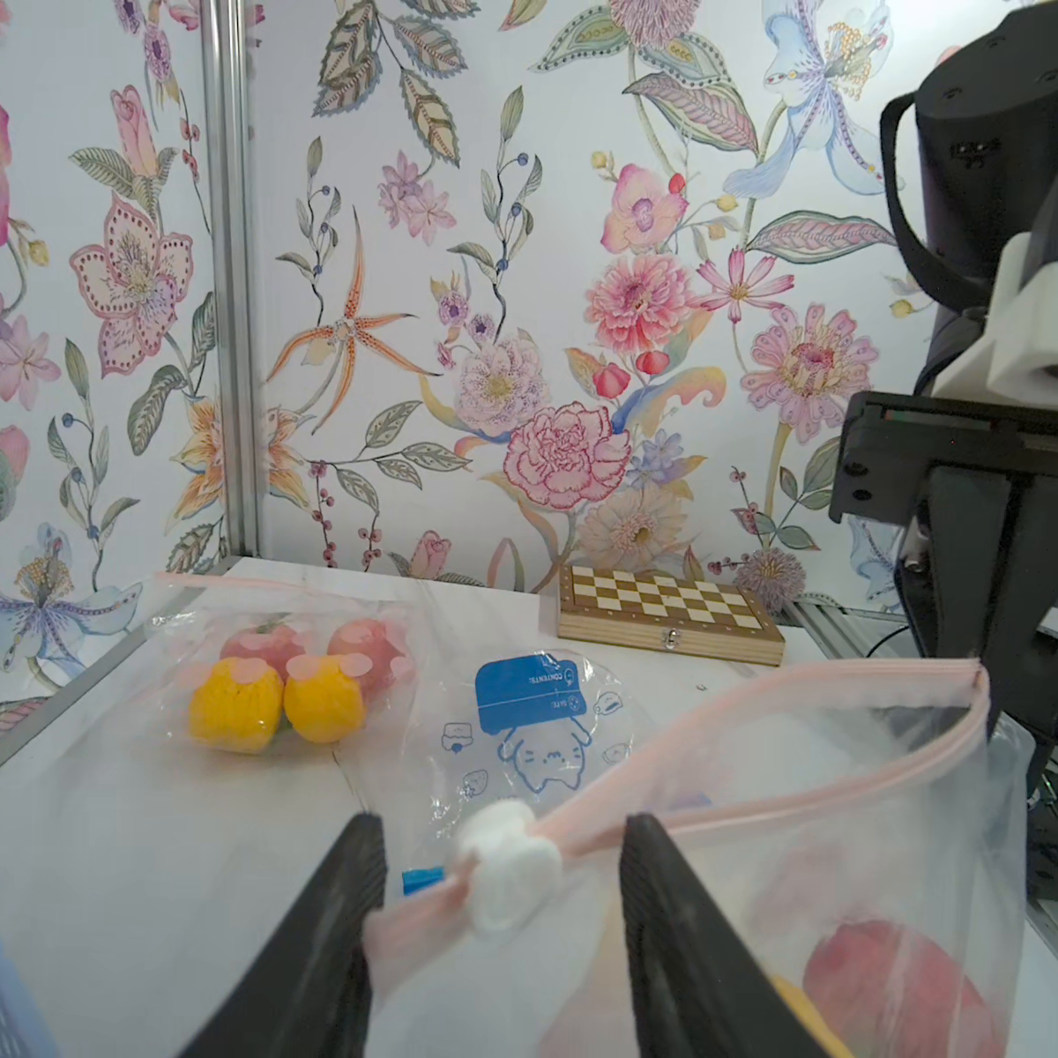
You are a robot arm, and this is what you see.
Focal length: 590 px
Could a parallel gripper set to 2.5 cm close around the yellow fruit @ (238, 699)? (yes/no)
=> No
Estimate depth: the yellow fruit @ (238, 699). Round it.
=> 42 cm
